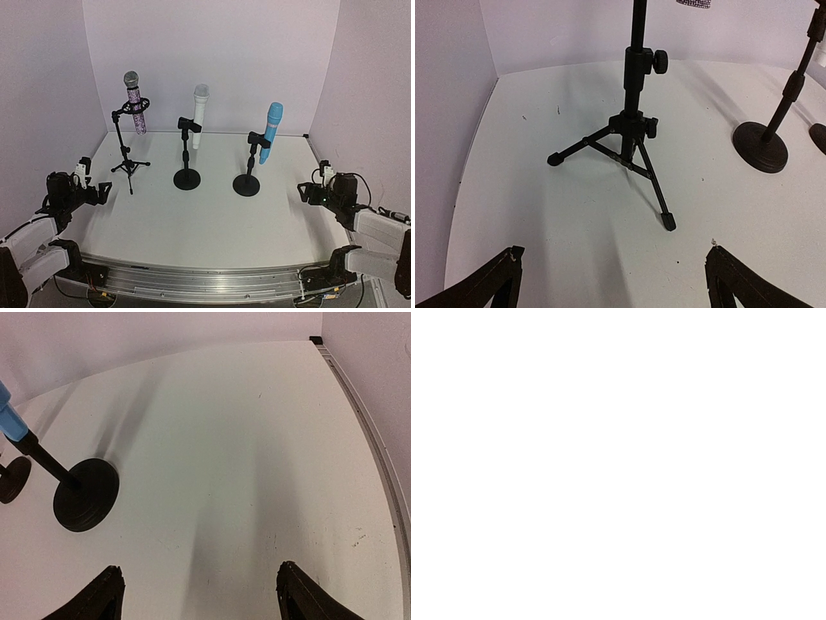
Work out how far the metal rail near (379, 460) is from the camera's viewpoint. Measure in inches. Use a full sentence.
Answer: Looking through the camera, the metal rail near (379, 460) is about 8.4 in away.
Work out how far the spot at pixel (25, 525) is from the camera's viewpoint. Measure in inches. Use a full sentence.
Answer: Looking through the camera, the spot at pixel (25, 525) is about 10.8 in away.
Work out how far the spot at pixel (77, 374) is from the camera's viewpoint. Measure in inches. Use a full sentence.
Answer: Looking through the camera, the spot at pixel (77, 374) is about 21.6 in away.
